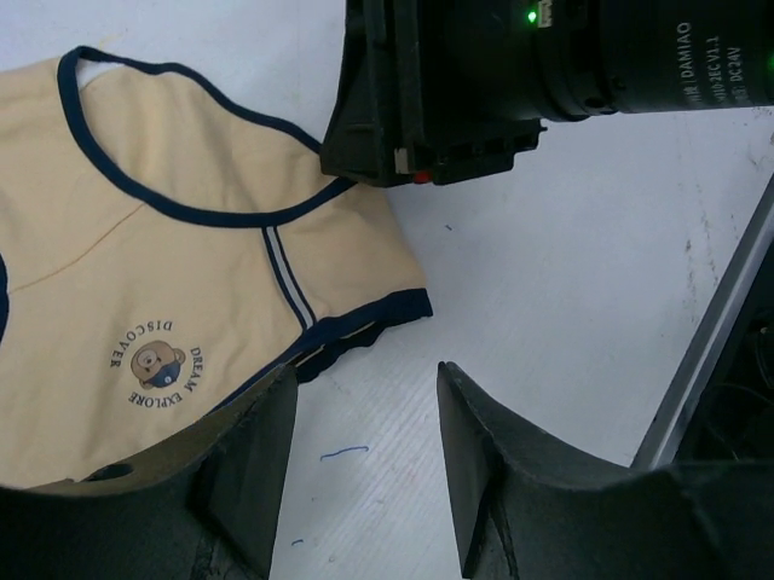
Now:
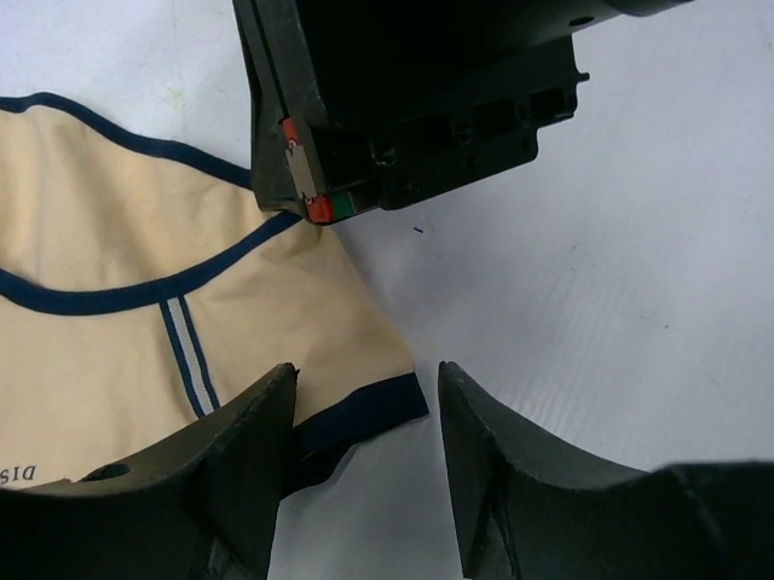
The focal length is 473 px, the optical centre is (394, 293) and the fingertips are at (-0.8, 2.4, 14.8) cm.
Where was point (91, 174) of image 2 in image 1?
[212, 128]
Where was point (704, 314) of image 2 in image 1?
[612, 317]
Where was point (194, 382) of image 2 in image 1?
[284, 279]
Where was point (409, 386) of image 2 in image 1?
[423, 295]
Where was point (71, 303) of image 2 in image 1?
[202, 217]
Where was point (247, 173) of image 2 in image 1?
[319, 146]
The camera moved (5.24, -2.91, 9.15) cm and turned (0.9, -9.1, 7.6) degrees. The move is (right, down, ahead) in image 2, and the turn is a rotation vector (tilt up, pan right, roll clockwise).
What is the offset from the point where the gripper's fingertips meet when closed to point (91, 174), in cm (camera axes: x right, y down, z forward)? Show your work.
Match in image 1: (212, 128)
Lens distortion: small
Without the rotation = (212, 128) rotated by (-0.9, 9.1, -7.6) degrees = (276, 163)
Parallax in x = 276 − 91 = 185 px
Pixels from centre = 276 − 394 = -118 px
Depth = (focal length × move right − pixels from centre × move ahead) ÷ parallax = (473 × 5.24 − (-118) × 9.15) ÷ 185 = (2478.52 − (-1079.7)) ÷ 185 = 3558.22 ÷ 185 = 19.2 cm
Right of the camera ≈ -12.5 cm
Down from the camera ≈ -4.9 cm
Offset = (right, down, depth) − fingertips = (-12.5, -4.9, 19.2) − (-0.8, 2.4, 14.8) = (-11.7, -7.3, 4.4) cm
Between the fingers? no
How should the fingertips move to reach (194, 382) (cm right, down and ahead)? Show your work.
Match in image 1: (284, 279)
Lens distortion: small
Without the rotation = (284, 279) rotated by (-0.9, 9.1, -7.6) degrees = (360, 296)
Parallax in x = 360 − 194 = 166 px
Pixels from centre = 360 − 394 = -34 px
Depth = (focal length × move right − pixels from centre × move ahead) ÷ parallax = (473 × 5.24 − (-34) × 9.15) ÷ 166 = (2478.52 − (-311.1)) ÷ 166 = 2789.62 ÷ 166 = 16.8 cm
Right of the camera = (x − centre x) × depth ÷ focal length = (194 − 394) × 16.8 ÷ 473 = -7.1 cm
Down from the camera = (y − centre y) × depth ÷ focal length = (382 − 293) × 16.8 ÷ 473 = 3.2 cm
Offset = (right, down, depth) − fingertips = (-7.1, 3.2, 16.8) − (-0.8, 2.4, 14.8) = (-6.3, 0.8, 2.0) cm
Between the fingers? no
